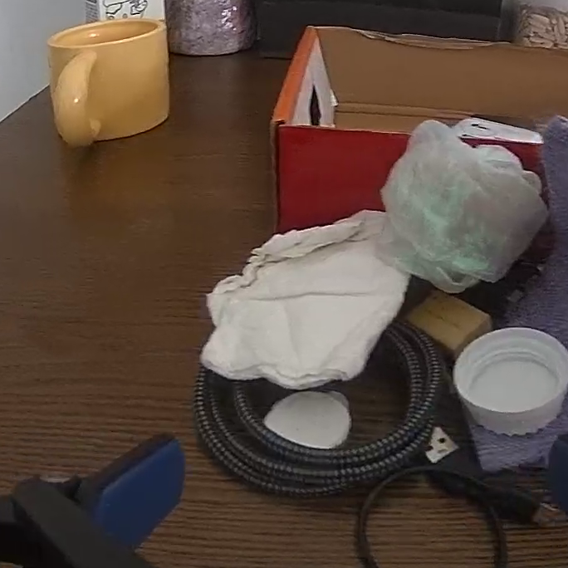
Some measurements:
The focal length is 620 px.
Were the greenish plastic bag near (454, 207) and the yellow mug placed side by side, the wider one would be the yellow mug.
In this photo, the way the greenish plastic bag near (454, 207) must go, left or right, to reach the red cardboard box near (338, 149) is left.
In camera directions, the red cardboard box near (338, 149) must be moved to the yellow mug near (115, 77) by 6.6 in left, 3.5 in up and 5.2 in forward.
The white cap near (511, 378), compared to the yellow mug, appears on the right side in the image.
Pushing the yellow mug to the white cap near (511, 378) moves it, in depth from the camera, closer
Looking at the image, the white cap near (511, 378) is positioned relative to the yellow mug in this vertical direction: down.
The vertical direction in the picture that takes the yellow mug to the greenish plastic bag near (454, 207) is down.
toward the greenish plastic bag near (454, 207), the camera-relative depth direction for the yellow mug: closer
